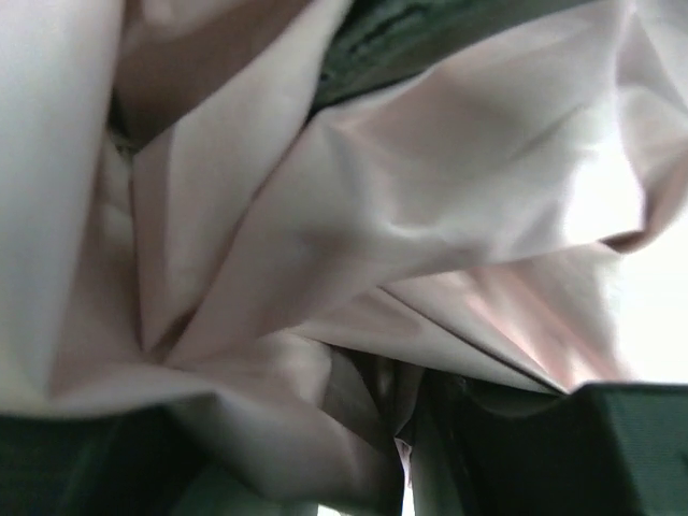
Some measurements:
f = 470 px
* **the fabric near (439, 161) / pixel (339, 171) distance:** 17 mm.
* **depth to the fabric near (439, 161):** 75 mm.
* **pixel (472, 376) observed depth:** 80 mm.
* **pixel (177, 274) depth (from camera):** 74 mm.
